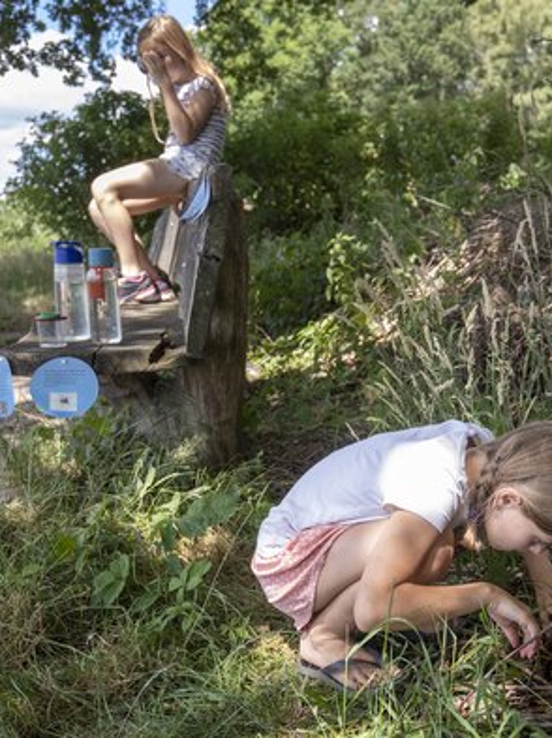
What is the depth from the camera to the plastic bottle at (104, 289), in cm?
396.1
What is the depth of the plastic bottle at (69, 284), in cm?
396.5
